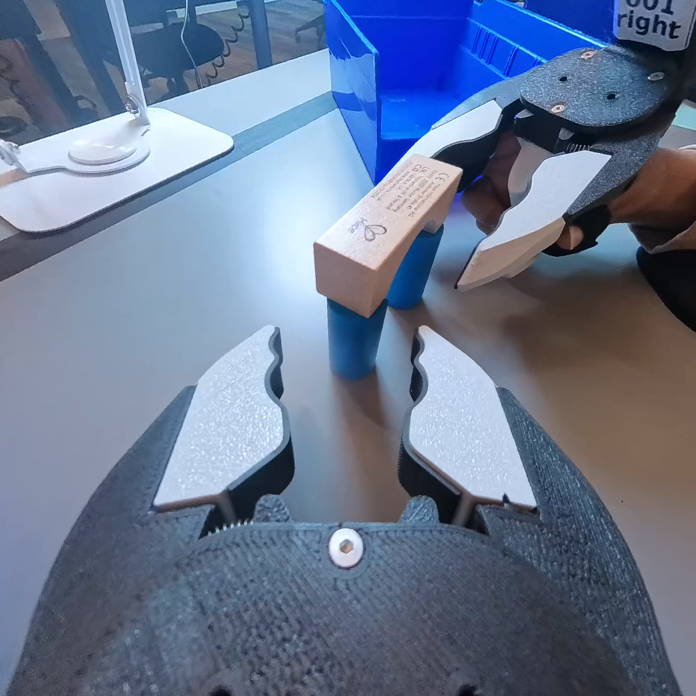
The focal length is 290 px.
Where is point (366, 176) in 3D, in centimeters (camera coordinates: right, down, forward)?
(2.0, -18.6, 31.7)

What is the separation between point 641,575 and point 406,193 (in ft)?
0.65

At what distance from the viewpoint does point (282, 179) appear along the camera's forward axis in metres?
0.31

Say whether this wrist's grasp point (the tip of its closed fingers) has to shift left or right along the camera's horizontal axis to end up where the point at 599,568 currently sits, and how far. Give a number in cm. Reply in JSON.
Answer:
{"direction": "right", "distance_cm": 4.4}

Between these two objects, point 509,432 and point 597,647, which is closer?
point 597,647

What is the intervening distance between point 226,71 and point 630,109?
347.2cm

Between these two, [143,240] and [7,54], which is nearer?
[143,240]

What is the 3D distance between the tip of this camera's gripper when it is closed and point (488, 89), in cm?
18.7

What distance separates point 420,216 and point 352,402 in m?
0.11

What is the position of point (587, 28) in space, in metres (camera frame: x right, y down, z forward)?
(0.446, -0.594, 0.543)

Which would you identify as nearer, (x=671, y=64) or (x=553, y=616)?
(x=553, y=616)

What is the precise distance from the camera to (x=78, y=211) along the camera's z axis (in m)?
0.26

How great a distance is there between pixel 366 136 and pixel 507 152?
152 mm

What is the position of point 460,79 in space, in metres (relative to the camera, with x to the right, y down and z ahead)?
(0.166, -0.396, 0.431)

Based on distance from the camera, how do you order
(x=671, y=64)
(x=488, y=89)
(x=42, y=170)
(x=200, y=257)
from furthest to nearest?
(x=42, y=170)
(x=200, y=257)
(x=488, y=89)
(x=671, y=64)

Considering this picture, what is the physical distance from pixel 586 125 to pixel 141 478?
0.24 meters

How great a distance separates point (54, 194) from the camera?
0.27 meters

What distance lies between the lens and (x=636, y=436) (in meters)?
0.17

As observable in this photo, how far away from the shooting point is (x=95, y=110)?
1446 millimetres

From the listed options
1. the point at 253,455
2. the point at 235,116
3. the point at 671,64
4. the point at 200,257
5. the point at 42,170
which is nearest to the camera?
the point at 253,455

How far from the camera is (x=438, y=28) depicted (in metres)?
0.41

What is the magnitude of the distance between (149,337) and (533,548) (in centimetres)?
22.1

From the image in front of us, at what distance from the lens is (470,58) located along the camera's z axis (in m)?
0.40

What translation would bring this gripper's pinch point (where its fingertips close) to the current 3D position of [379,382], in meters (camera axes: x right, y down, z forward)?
(0.020, 0.031, 0.039)

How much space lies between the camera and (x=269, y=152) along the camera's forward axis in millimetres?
337

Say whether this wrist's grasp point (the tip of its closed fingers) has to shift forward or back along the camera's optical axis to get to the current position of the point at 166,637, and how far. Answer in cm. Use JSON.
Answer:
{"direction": "back", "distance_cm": 10.4}

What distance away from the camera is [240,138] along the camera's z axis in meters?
0.35
